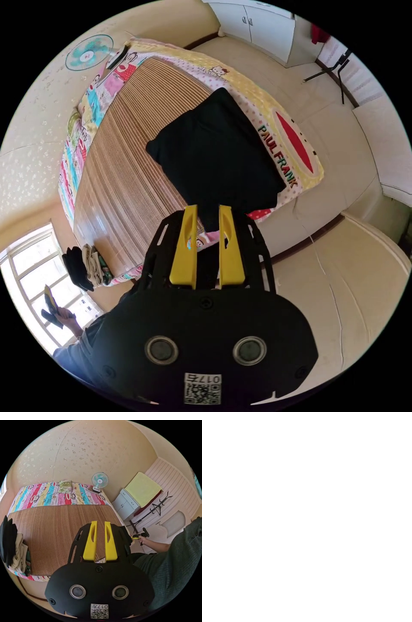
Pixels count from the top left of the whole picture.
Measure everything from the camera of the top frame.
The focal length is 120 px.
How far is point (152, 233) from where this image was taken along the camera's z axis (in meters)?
0.568

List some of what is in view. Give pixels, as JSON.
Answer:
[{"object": "striped bamboo mat", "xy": [124, 171]}, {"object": "black long sleeve", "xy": [214, 154]}]

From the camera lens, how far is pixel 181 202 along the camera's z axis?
463 millimetres
